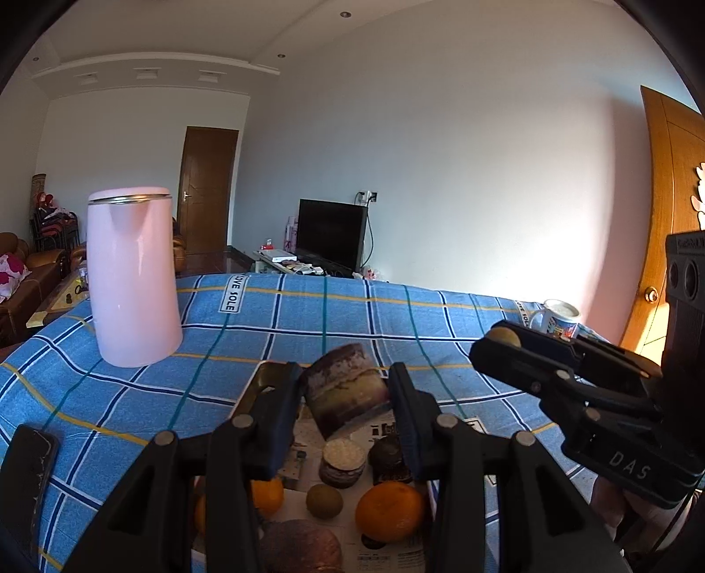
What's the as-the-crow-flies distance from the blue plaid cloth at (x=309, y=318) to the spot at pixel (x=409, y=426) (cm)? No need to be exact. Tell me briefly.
I get 36 cm.
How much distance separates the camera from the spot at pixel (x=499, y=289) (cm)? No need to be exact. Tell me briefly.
Its depth is about 122 cm.
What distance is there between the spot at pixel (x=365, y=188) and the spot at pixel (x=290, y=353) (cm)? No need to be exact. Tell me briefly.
Around 172 cm, point to point.
